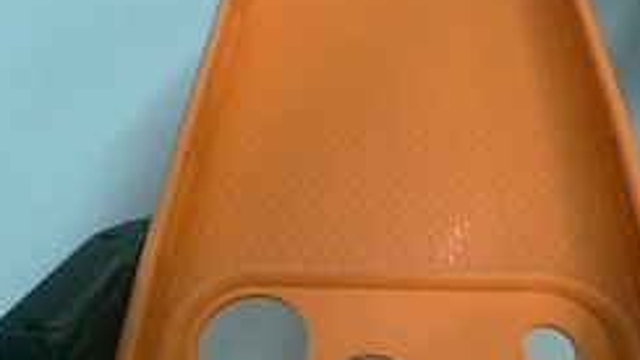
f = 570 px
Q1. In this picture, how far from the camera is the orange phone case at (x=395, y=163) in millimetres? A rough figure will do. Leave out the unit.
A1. 91

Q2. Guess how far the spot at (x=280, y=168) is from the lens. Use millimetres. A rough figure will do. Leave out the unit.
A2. 92

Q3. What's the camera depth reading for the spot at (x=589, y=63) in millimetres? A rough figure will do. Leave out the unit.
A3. 93

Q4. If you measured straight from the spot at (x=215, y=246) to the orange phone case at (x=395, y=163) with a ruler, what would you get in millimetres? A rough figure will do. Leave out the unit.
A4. 31

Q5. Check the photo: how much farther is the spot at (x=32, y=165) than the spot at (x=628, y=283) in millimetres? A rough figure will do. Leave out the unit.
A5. 111

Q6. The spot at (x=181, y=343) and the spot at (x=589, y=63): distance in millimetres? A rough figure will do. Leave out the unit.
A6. 77

